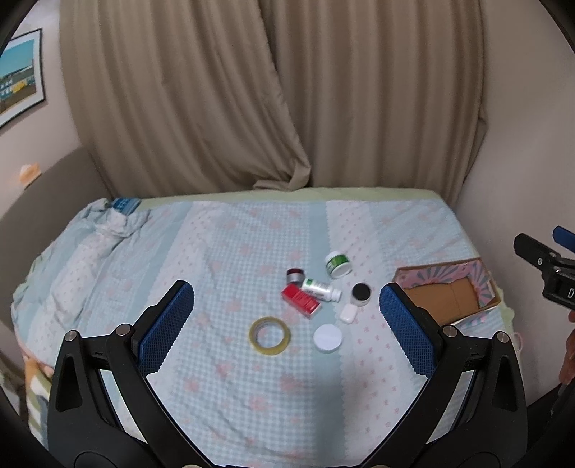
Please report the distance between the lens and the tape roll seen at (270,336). Somewhere near 22.5 in.
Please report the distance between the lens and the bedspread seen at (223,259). Somewhere near 30.7 in.
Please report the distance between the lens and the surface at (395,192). Somewhere near 39.3 in.
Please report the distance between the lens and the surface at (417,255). Somewhere near 28.0 in.
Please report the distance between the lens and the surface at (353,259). Somewhere near 29.2 in.
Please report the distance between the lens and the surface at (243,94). Somewhere near 27.8 in.
